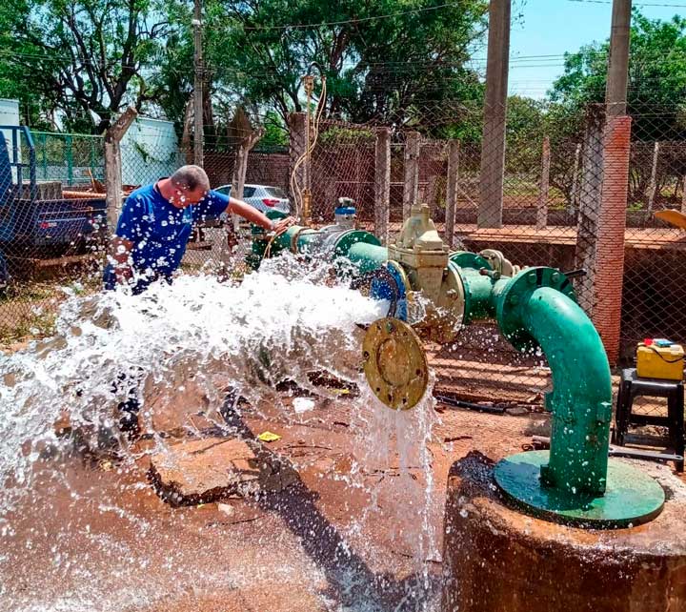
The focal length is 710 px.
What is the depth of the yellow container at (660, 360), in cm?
417.6
